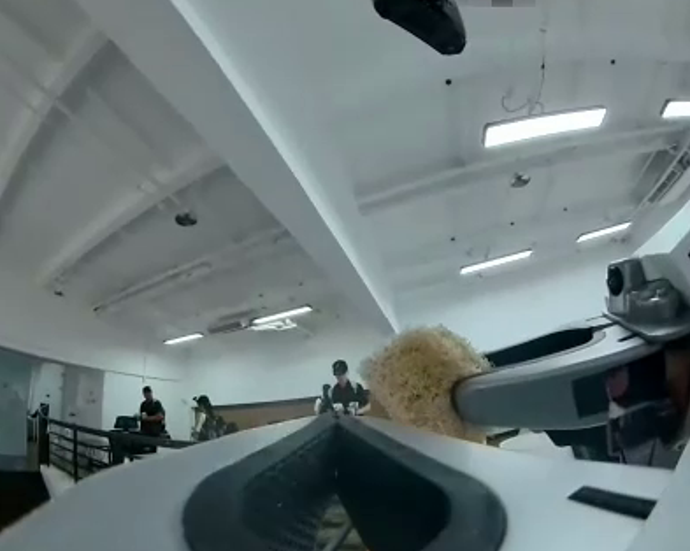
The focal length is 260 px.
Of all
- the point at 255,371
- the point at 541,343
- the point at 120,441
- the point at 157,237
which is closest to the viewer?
the point at 541,343

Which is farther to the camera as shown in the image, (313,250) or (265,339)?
(265,339)

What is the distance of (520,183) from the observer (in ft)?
7.447

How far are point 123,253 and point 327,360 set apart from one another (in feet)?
13.521

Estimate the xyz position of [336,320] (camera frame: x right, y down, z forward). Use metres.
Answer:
(-0.182, 0.942, 5.520)

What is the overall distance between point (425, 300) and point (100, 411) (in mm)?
6875

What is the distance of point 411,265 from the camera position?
14.770ft

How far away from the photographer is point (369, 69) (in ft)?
6.206

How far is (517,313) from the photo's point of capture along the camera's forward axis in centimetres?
467.3

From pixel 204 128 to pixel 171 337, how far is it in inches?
246.53

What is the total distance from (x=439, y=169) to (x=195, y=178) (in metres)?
2.694

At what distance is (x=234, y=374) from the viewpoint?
18.085ft

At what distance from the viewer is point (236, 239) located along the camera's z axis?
3498 mm

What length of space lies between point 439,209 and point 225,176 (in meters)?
2.743

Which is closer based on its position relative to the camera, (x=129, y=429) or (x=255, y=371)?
(x=129, y=429)

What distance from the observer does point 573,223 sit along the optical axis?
408.8cm

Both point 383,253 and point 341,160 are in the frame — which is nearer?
point 341,160

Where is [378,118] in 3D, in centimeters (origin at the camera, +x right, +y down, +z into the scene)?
(32.2, -149.3, 232.8)

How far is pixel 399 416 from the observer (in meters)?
0.139

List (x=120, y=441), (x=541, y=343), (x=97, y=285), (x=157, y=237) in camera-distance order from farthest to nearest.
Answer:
(x=97, y=285) > (x=157, y=237) > (x=120, y=441) > (x=541, y=343)

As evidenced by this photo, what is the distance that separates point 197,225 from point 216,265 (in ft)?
2.587

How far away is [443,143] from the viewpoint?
2641 mm

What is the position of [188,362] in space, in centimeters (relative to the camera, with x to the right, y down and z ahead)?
(-392.7, 217.4, 588.4)
